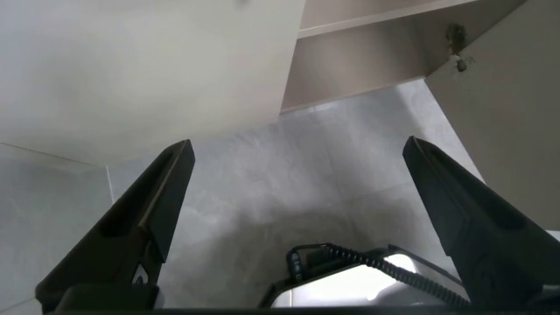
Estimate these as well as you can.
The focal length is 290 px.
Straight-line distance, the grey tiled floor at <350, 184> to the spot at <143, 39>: 62 centimetres.
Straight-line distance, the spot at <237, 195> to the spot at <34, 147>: 41 centimetres.
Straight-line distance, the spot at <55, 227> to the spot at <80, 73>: 33 centimetres.
